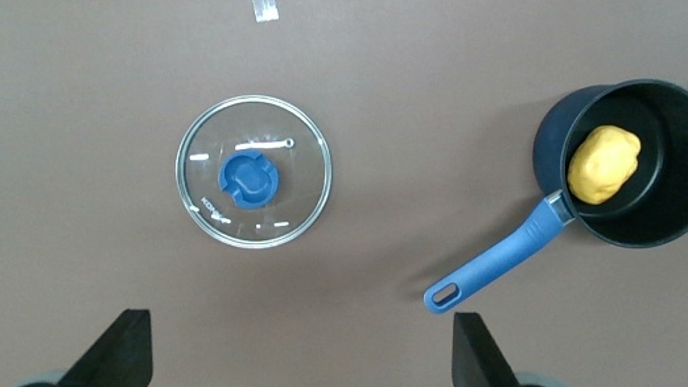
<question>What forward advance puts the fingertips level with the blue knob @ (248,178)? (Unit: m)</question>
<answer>0.357</answer>
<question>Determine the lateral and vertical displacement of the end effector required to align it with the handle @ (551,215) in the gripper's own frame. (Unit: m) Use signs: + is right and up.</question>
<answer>[0.223, -0.055]</answer>
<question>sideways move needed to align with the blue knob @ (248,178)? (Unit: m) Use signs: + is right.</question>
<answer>-0.080</answer>
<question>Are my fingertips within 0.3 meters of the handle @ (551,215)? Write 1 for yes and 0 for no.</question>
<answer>0</answer>
